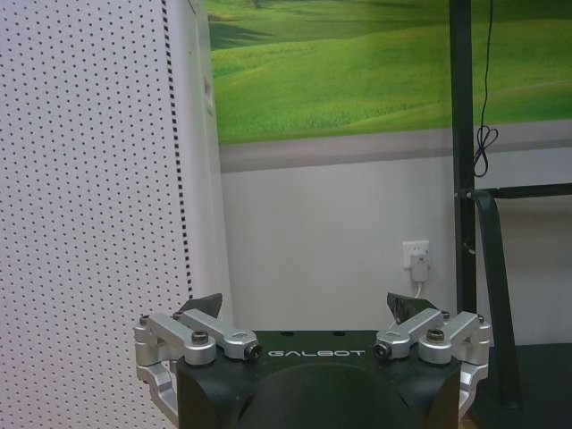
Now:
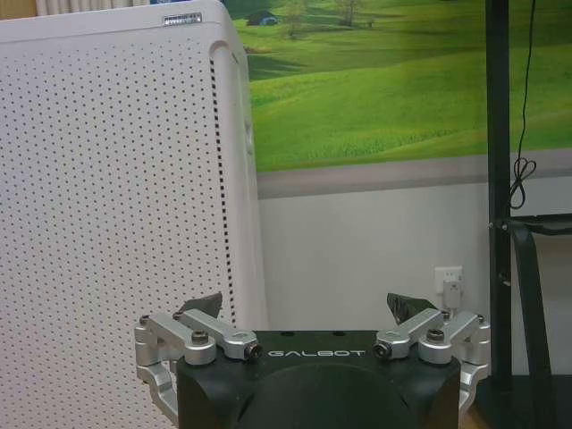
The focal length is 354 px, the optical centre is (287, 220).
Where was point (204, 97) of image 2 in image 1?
[155, 40]
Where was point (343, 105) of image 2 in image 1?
[309, 77]
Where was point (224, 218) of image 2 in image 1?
[179, 171]
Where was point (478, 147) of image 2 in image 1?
[443, 121]
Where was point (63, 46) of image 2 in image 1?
out of view
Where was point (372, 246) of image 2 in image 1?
[339, 220]
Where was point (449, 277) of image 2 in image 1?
[416, 251]
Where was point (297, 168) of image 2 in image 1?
[262, 140]
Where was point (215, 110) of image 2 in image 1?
[168, 54]
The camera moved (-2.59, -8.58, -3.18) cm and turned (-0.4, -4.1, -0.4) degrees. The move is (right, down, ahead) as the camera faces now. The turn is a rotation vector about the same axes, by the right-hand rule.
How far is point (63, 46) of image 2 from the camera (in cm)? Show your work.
Match in image 1: out of view, so can't triangulate
Estimated depth ≈ 61.9 cm
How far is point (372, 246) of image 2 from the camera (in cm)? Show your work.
Match in image 1: (339, 220)
Lens distortion: small
Without the rotation = (339, 220) rotated by (0.4, 4.1, 0.4) degrees = (365, 218)
Parallax in y = 218 - 246 = -28 px
Pixels from centre = 218 - 220 = -2 px
Depth = (focal length × move down - pixels from centre × move ahead) / parallax = (354 × (-8.58) - (-2) × (-3.18)) / (-28) = (-3037.32 - 6.36) / (-28) = -3043.68 / (-28) = 108.7 cm
